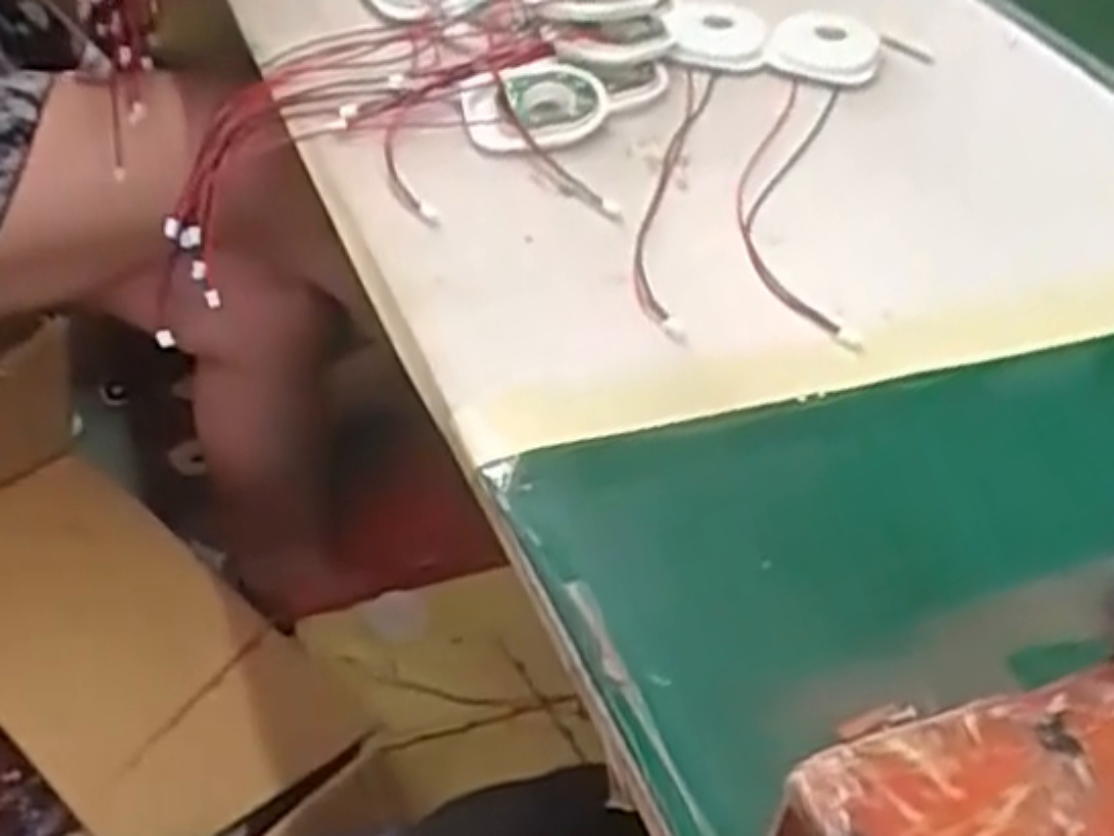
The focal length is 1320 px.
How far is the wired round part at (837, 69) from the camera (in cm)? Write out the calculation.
Opposite edges: (858, 19), (785, 305)
Physical span: about 11.7 cm
Span in pixels = sqrt((858 - 785)^2 + (305 - 19)^2) = 295 px
Distance from the camera = focal length * physical span / span in pixels = 1320 * 11.7 / 295 = 52.4 cm
